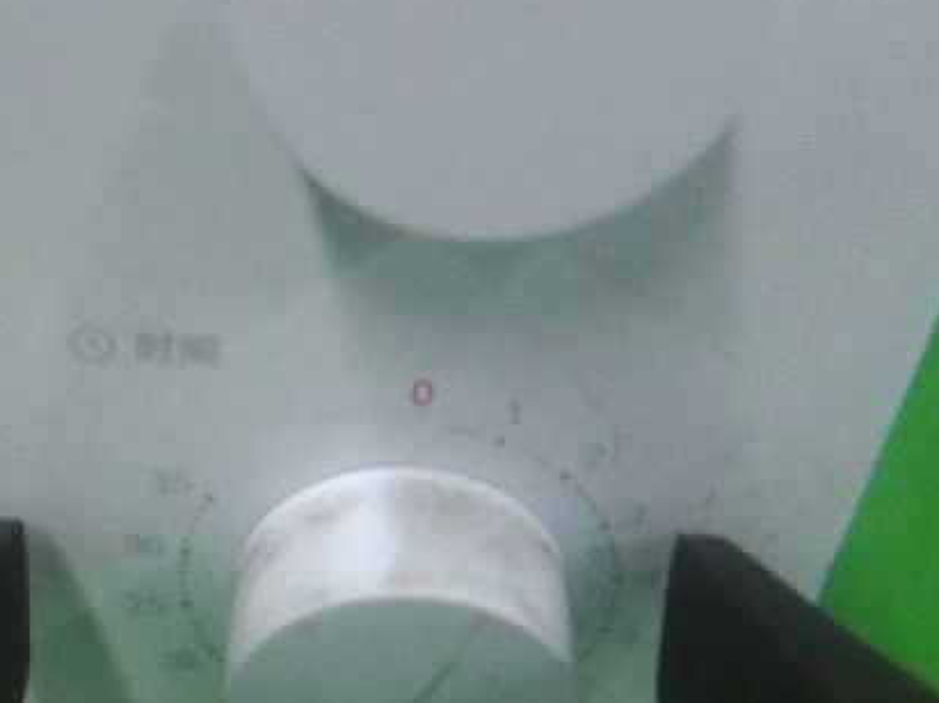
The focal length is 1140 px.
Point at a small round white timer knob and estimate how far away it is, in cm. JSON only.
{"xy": [394, 637], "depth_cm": 11.0}
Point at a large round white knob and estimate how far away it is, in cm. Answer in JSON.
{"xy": [508, 10], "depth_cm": 7.6}
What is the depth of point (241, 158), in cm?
10.1
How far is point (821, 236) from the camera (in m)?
0.103
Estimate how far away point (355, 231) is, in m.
0.104
